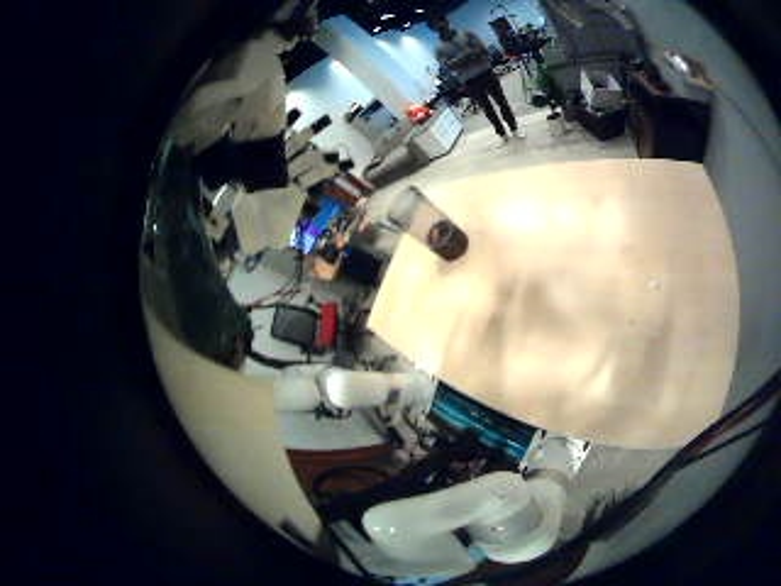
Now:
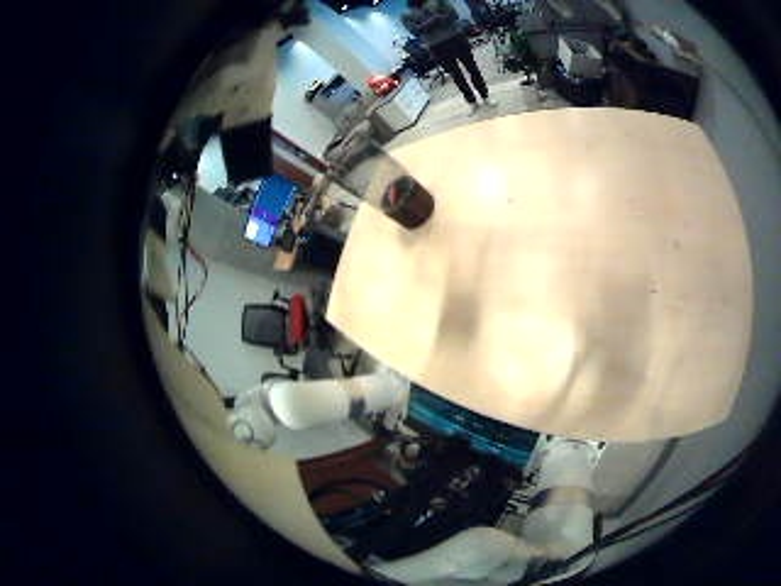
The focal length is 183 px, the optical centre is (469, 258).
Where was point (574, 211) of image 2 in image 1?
[575, 256]
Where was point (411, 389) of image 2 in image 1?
[437, 388]
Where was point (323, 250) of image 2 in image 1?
[360, 264]
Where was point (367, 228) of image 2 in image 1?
[408, 255]
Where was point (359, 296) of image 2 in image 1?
[402, 310]
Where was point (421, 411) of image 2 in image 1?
[442, 407]
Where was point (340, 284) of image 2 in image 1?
[384, 298]
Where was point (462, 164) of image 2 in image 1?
[492, 210]
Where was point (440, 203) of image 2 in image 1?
[473, 241]
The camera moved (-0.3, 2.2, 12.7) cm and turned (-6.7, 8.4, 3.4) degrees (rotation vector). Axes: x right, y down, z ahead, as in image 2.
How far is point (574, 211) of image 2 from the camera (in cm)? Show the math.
Same point in image 1: (575, 256)
Lens distortion: too large to triangulate
Depth ≈ 31.0 cm
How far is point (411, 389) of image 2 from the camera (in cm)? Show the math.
Same point in image 1: (437, 388)
Lens distortion: too large to triangulate
Depth ≈ 38.6 cm
